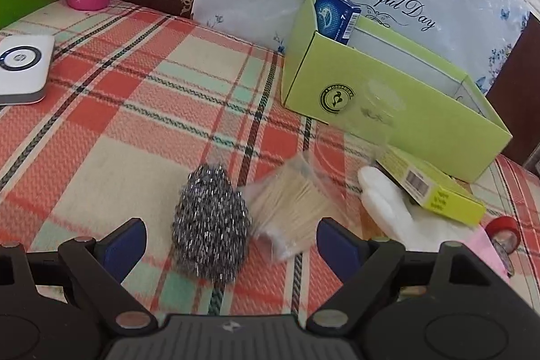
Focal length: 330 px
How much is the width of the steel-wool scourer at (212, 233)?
About 4.5 cm
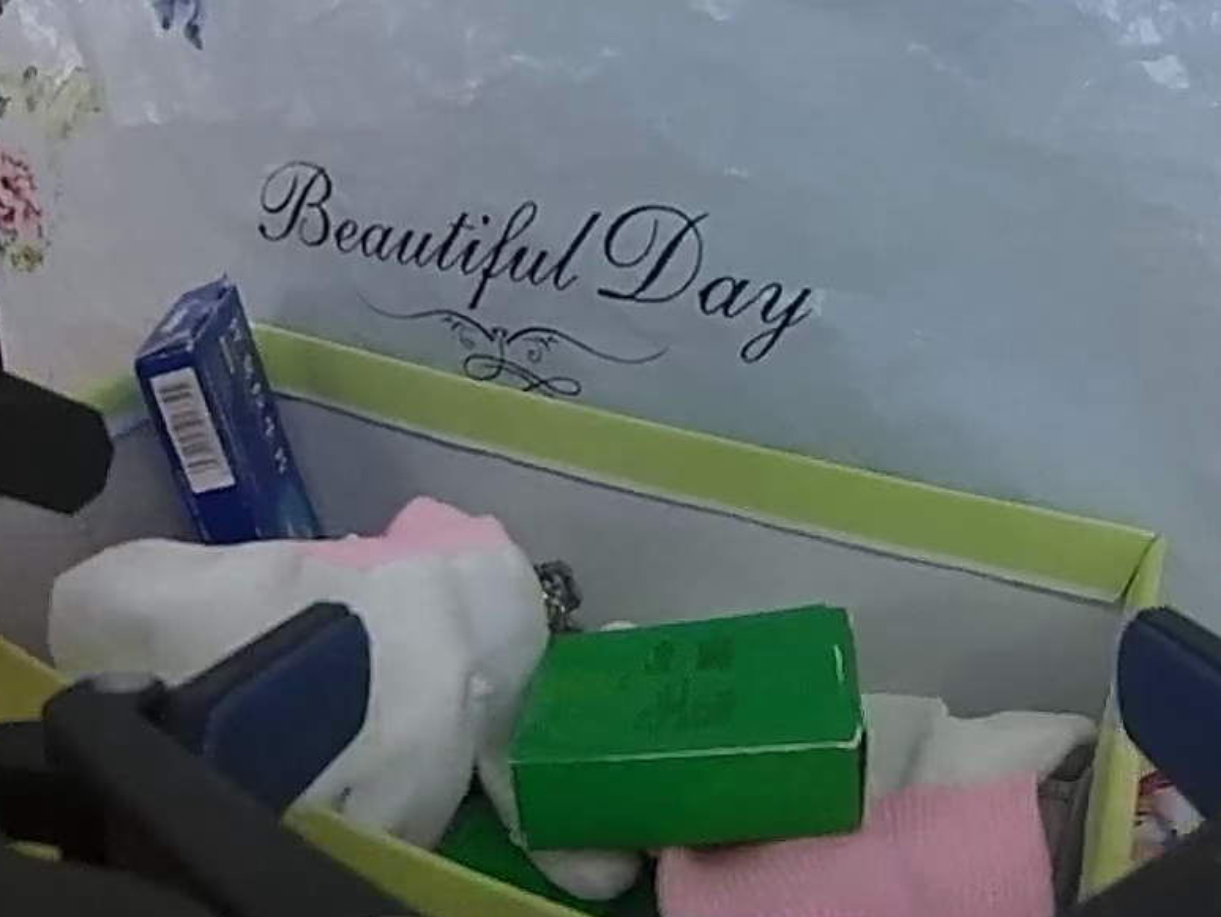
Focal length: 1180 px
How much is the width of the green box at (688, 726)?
About 6.5 cm
